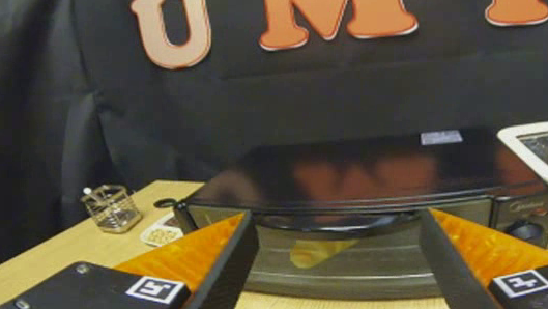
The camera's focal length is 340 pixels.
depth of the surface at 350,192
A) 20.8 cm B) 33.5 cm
B
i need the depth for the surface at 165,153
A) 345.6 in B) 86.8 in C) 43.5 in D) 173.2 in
C
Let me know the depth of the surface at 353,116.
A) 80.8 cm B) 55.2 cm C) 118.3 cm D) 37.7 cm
A
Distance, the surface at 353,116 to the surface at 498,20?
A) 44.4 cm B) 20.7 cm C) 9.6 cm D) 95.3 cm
A
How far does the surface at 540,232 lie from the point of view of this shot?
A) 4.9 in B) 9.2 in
B
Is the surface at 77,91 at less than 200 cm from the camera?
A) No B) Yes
B
